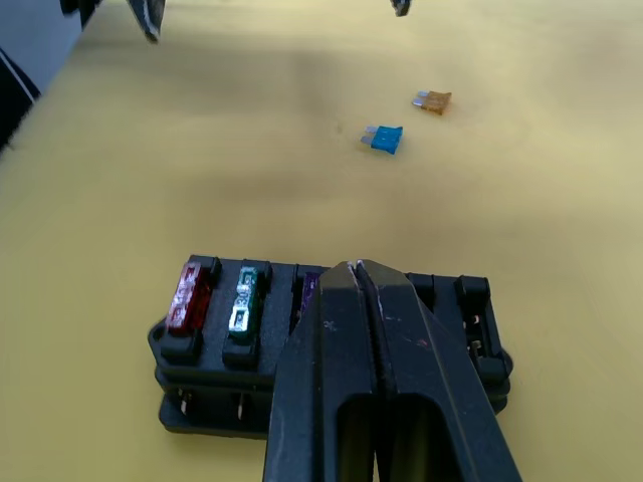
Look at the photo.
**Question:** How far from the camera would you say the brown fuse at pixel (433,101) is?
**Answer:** 214 mm

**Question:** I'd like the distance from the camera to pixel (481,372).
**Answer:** 101 mm

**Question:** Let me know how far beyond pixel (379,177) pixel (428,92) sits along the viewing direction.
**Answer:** 41 mm

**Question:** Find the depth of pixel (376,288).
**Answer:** 79 mm

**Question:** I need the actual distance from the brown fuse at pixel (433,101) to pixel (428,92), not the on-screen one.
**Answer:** 10 mm

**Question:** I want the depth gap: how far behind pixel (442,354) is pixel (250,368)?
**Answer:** 36 mm

